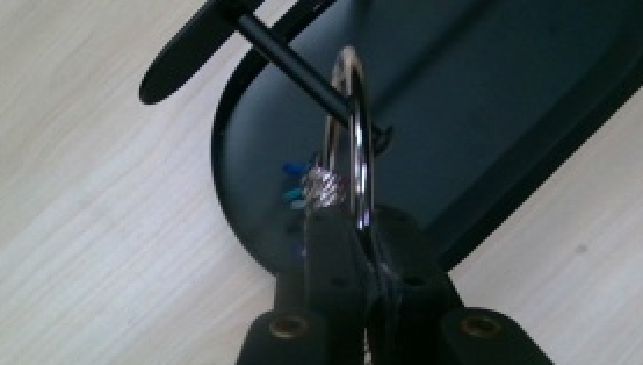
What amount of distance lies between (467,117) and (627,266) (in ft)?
0.424

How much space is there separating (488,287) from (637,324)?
0.305ft

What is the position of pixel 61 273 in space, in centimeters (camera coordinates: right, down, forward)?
(-14.2, 5.0, 26.9)

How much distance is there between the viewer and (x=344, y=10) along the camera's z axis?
0.285 m

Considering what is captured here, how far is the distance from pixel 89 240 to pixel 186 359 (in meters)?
0.084

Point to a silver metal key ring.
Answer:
(351,133)

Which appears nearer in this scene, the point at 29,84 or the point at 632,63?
the point at 29,84

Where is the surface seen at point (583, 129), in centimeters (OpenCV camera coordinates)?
(15.0, -3.0, 29.4)

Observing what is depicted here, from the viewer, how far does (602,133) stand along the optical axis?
0.297 meters

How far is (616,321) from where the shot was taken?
0.963 feet

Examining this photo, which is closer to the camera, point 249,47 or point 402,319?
point 402,319

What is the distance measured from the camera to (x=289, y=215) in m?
0.280

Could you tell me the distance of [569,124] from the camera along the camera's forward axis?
0.963 feet

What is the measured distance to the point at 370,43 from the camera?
0.938ft

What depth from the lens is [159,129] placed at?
0.277 m

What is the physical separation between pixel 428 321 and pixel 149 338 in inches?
9.10

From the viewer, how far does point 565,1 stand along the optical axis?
0.297 meters

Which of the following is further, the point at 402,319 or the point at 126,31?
the point at 126,31
